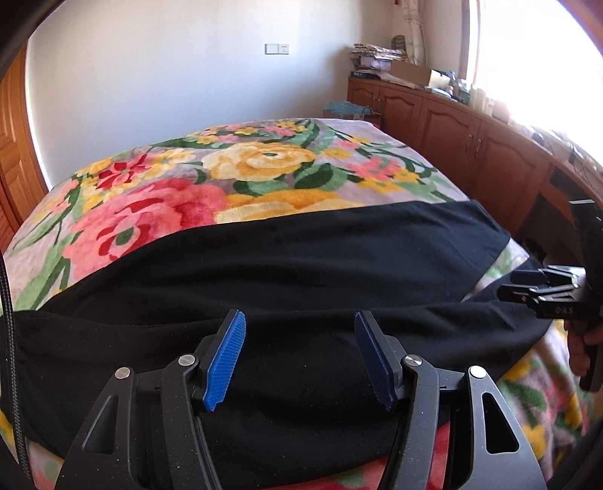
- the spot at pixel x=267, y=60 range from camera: 106.8 centimetres
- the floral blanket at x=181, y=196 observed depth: 44.2 centimetres
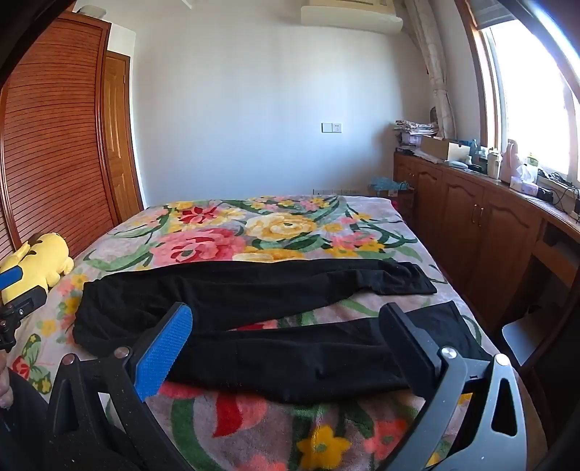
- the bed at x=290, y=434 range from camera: 22.7 centimetres
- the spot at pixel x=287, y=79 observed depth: 145.4 centimetres
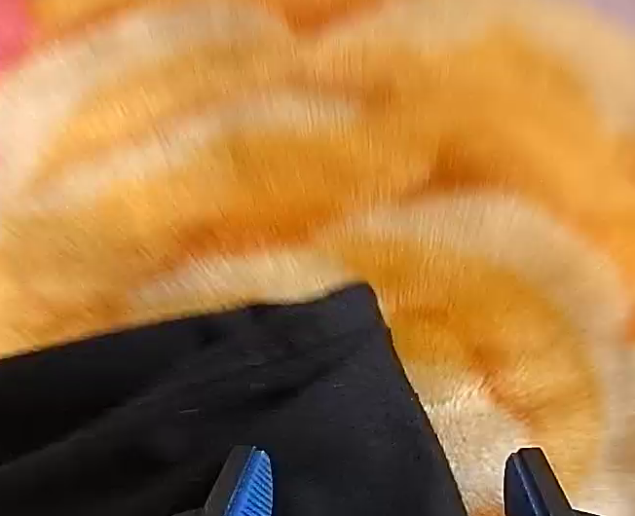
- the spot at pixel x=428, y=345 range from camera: 14.3 centimetres
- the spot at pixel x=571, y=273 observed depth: 14.8 centimetres
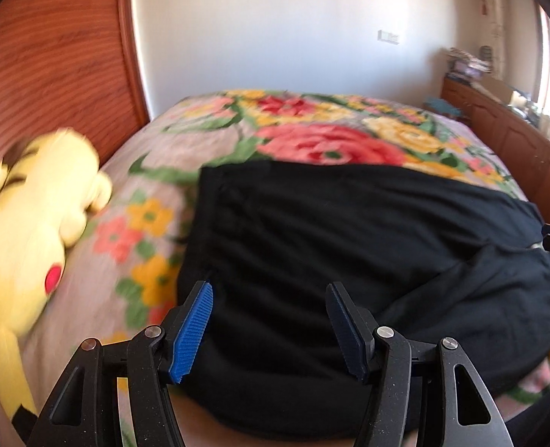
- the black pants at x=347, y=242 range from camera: 32.2 centimetres
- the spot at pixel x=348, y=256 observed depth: 30.4 centimetres
